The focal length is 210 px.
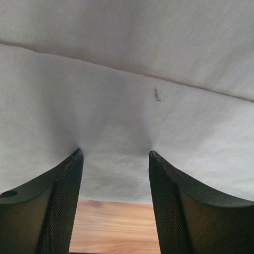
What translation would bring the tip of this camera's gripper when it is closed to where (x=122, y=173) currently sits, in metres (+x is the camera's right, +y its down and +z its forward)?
(0.005, 0.017, 0.021)

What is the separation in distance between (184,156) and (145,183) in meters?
0.043

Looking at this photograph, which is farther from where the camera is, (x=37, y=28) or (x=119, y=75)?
(x=119, y=75)

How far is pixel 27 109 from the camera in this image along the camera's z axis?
4.76 inches

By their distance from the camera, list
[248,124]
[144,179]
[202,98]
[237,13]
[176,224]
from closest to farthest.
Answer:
[176,224]
[237,13]
[202,98]
[248,124]
[144,179]

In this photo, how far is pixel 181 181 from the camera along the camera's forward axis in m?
0.092

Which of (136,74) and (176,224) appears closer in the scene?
(176,224)

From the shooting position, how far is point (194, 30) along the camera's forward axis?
10.7 centimetres

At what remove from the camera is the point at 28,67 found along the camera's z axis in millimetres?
106

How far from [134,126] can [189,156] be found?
58mm

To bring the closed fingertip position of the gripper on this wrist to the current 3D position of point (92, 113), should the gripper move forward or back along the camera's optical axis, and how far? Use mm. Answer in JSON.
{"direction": "back", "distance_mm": 19}

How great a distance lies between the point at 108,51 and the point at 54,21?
0.094ft

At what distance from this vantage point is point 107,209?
0.202 meters

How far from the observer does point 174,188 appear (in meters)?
0.085

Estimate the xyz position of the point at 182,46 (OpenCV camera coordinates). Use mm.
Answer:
(29, -43, 112)

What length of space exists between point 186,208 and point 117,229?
187mm

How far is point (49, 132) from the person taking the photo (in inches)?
5.27

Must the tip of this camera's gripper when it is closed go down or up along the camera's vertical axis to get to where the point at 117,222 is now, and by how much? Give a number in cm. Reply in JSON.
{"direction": "down", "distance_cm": 8.2}

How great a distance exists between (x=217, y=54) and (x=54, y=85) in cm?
9.3

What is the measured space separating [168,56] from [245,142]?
10.2 centimetres

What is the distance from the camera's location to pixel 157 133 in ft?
0.485

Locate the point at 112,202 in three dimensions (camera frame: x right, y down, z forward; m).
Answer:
(-0.014, 0.072, 0.195)

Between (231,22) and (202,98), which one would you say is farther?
(202,98)

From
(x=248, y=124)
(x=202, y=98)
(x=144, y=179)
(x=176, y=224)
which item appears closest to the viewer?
(x=176, y=224)

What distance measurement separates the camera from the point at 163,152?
0.161 meters

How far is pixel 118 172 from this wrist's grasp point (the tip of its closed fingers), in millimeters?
26

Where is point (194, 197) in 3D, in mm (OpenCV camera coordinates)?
(23, 24, 71)
